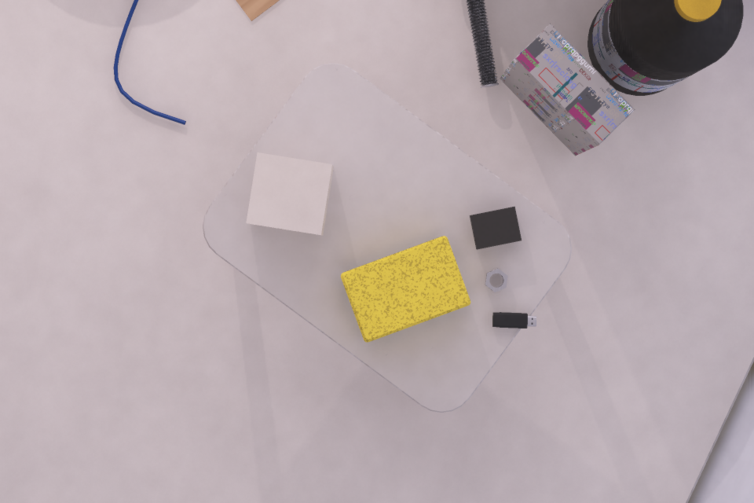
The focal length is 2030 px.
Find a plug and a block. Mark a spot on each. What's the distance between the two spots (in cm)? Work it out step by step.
Plug: pixel (513, 320), depth ≈ 156.3 cm
Block: pixel (290, 193), depth ≈ 151.8 cm
Gap in the image plane ≈ 19.5 cm
Depth gap = 156.3 - 151.8 = 4.5 cm
Total distance = √(gap in the image plane² + depth gap²) = √(19.5² + 4.5²) = 20.0 cm
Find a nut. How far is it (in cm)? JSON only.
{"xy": [502, 285], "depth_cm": 156.1}
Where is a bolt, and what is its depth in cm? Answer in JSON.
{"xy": [482, 42], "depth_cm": 167.1}
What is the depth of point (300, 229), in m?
1.518
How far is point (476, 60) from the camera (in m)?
1.677
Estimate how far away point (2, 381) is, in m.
1.693
